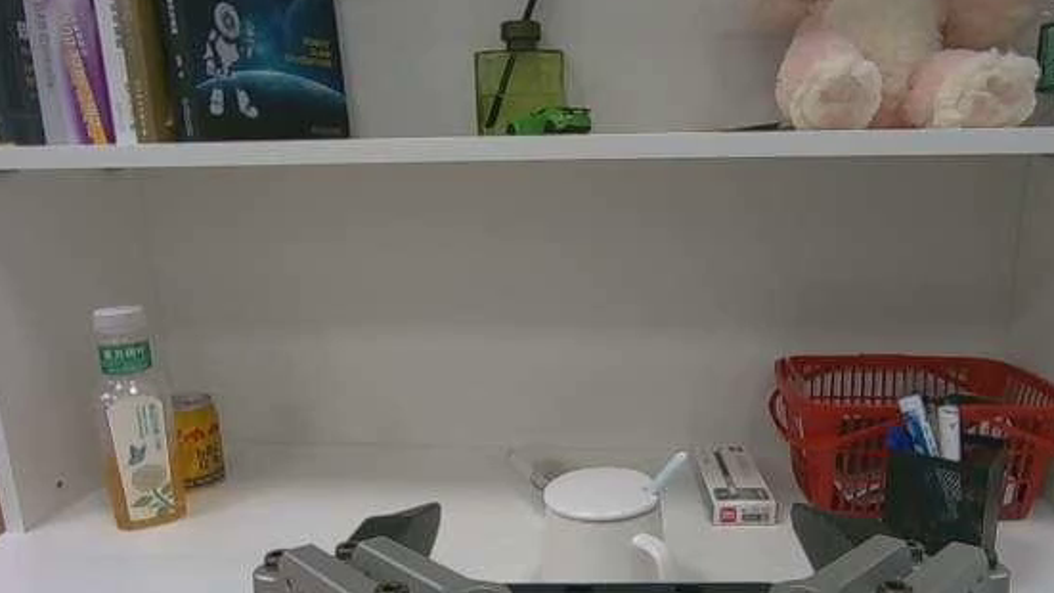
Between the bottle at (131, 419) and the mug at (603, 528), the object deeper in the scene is the bottle.
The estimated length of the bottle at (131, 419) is 20.5 cm.
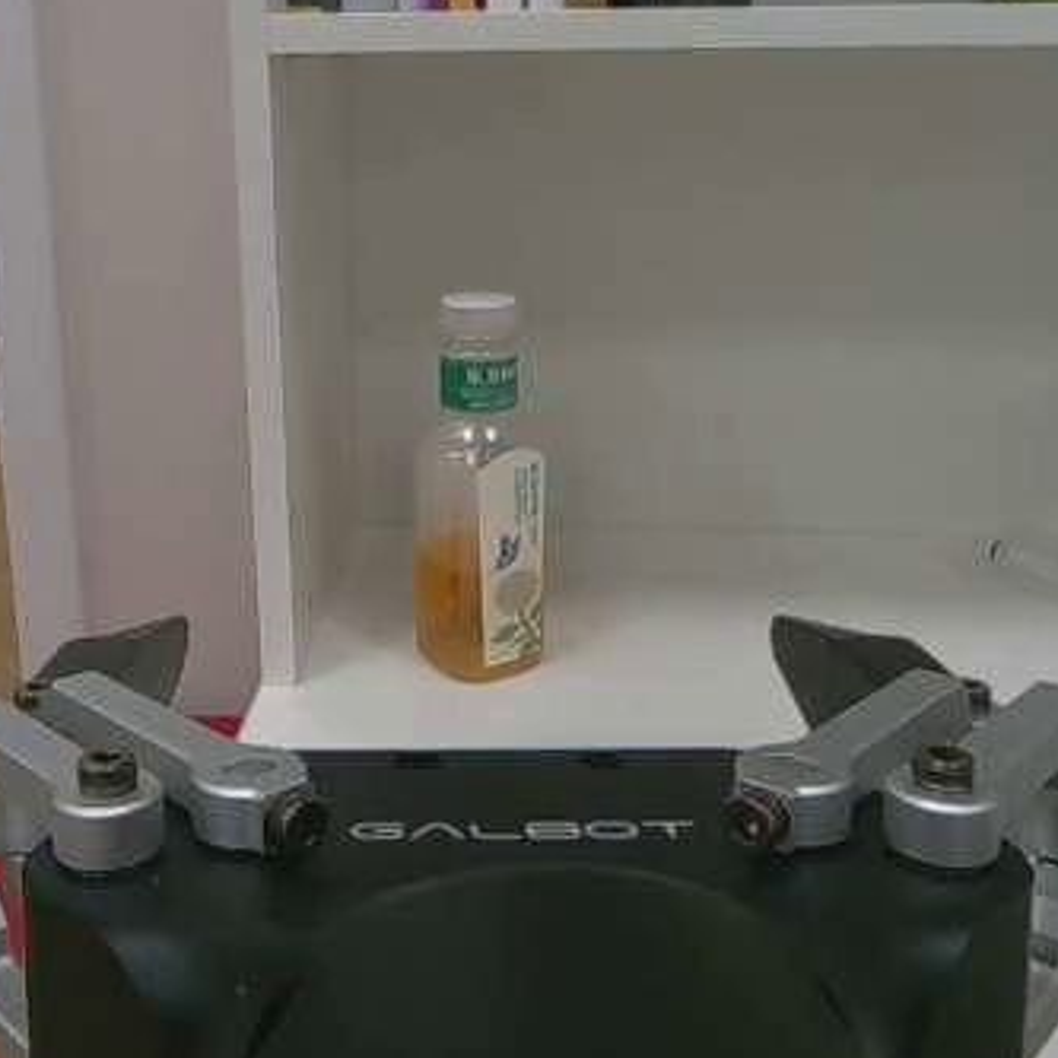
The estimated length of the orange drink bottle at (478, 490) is 20.5 cm.
